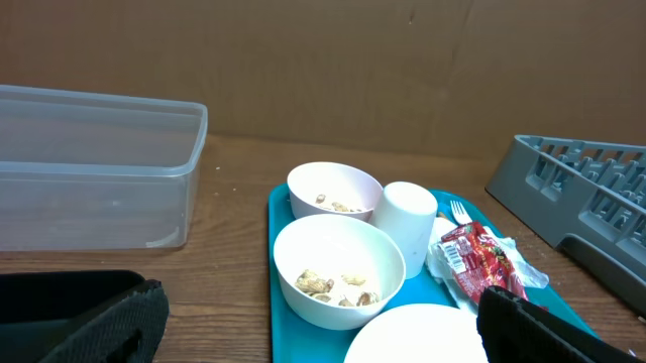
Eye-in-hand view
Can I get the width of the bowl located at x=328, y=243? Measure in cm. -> roughly 11.5 centimeters
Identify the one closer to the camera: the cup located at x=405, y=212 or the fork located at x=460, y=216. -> The closer one is the cup.
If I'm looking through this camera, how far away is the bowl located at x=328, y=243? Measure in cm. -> Depth: 32.9 centimeters.
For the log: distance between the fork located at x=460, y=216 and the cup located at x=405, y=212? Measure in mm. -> 189 millimeters
